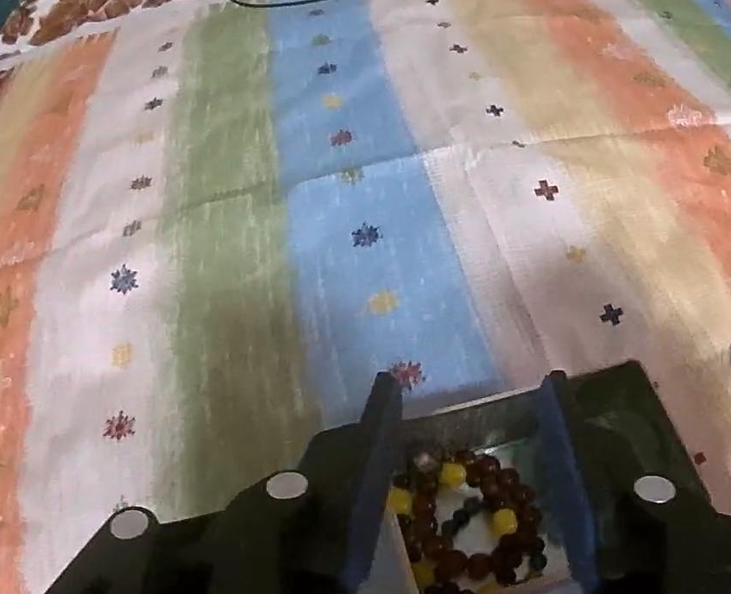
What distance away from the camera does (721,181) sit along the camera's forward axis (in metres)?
0.39

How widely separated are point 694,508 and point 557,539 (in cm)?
21.9

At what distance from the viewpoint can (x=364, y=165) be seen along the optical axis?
428 millimetres

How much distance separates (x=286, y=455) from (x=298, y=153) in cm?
26.0

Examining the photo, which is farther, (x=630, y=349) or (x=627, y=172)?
(x=627, y=172)

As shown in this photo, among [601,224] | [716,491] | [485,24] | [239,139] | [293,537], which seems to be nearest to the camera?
[293,537]

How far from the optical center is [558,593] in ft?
0.77

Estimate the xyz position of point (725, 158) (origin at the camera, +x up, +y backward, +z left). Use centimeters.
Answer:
(13.0, -40.5, -33.6)

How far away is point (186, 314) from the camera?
36.0cm

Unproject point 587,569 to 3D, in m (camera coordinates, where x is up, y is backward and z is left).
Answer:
(-0.042, -0.067, -0.031)

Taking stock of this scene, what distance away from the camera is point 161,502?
0.28 metres

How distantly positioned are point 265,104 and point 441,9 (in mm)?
263

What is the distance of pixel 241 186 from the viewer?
0.43m

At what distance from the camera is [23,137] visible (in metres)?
0.51

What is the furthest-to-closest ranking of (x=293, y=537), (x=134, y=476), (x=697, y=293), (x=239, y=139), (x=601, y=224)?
1. (x=239, y=139)
2. (x=601, y=224)
3. (x=697, y=293)
4. (x=134, y=476)
5. (x=293, y=537)

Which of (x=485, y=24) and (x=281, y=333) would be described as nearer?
(x=281, y=333)

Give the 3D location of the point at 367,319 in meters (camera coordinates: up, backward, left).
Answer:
(-0.014, -0.350, -0.001)

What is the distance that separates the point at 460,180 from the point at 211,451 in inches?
10.68

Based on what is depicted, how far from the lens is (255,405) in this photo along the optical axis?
0.32 meters

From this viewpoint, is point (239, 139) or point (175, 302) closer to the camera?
point (175, 302)

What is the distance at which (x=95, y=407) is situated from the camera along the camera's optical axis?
321 millimetres

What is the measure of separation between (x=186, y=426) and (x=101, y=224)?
0.686ft

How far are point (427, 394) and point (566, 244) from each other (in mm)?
153
